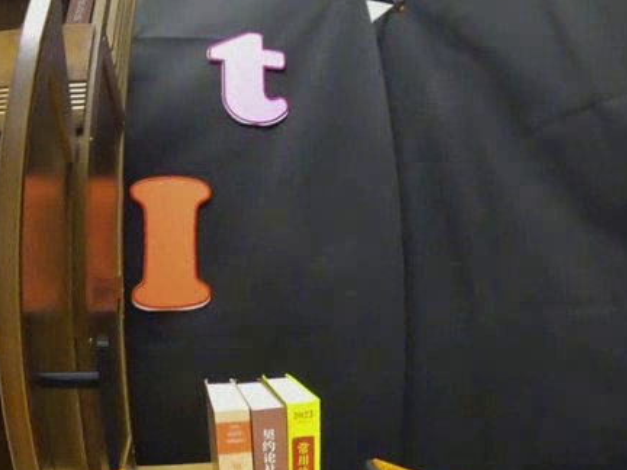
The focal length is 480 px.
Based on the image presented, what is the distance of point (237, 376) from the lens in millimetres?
897

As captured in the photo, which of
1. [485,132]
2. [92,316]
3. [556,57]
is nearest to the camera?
[92,316]

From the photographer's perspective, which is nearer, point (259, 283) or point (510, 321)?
point (510, 321)

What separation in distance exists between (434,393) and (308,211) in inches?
20.48

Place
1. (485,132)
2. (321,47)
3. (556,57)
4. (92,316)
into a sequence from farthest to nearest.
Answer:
(321,47)
(485,132)
(556,57)
(92,316)

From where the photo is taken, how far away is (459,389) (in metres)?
0.848

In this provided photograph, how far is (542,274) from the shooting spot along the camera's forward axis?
2.325 feet

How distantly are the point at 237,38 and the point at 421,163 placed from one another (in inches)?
21.30

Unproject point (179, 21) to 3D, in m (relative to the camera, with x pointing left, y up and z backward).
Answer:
(0.297, 0.582, -0.962)

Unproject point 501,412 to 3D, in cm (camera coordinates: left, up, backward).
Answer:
(-34.9, -35.1, -73.2)

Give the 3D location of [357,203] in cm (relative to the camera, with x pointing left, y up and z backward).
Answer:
(-9.9, 7.8, -102.5)

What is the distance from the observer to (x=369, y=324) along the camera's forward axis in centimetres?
98.7

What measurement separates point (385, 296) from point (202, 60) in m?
0.729

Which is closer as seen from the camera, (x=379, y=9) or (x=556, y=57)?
(x=556, y=57)

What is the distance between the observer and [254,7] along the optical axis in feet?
3.435

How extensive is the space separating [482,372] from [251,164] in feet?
2.181

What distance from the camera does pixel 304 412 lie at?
46.9 cm

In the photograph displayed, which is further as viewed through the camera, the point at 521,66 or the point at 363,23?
the point at 363,23

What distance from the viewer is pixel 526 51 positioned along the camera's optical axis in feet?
2.446

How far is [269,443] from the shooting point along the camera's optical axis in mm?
453

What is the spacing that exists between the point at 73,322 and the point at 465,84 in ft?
2.936

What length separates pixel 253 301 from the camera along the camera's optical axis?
93.0 centimetres

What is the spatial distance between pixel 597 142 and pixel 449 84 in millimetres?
433
